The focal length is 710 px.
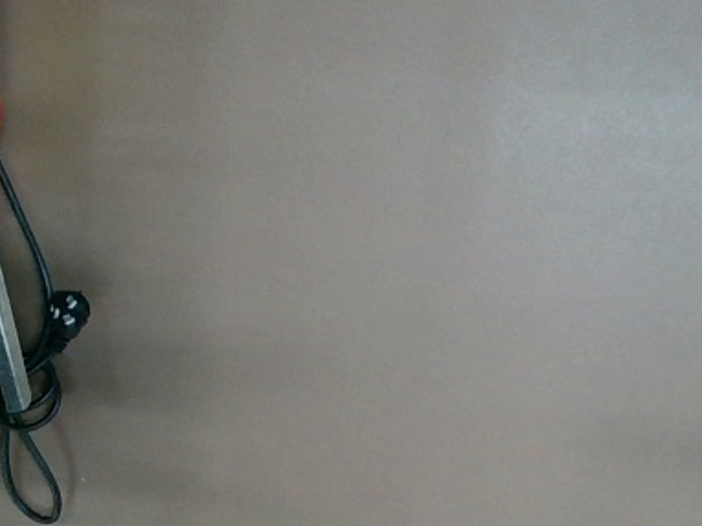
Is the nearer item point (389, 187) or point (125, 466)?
point (389, 187)

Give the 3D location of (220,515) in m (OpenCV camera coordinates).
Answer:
(-0.121, 0.235, 0.639)

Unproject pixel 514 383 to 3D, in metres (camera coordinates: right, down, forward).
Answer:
(0.142, 0.106, 0.614)

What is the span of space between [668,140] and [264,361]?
0.378 metres

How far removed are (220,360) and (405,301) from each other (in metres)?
0.170

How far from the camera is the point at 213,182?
0.596 m

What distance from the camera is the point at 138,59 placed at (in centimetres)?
58.4

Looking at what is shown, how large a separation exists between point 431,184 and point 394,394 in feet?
0.603

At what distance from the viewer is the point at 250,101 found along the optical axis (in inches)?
23.07

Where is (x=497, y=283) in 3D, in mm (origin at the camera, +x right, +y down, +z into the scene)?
(123, 18, 601)

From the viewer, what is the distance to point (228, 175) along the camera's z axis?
0.594 meters

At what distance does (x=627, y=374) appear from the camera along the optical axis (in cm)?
61.1

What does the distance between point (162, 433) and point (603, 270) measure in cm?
41.1

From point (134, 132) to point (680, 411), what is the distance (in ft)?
1.714

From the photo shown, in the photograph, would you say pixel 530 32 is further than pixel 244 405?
No

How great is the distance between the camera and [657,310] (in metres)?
0.602

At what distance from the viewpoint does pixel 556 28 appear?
57.2 cm

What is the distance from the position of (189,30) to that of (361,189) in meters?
0.185

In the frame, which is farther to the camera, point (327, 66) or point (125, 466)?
point (125, 466)

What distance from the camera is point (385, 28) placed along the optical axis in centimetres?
57.6

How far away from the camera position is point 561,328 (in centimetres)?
60.6
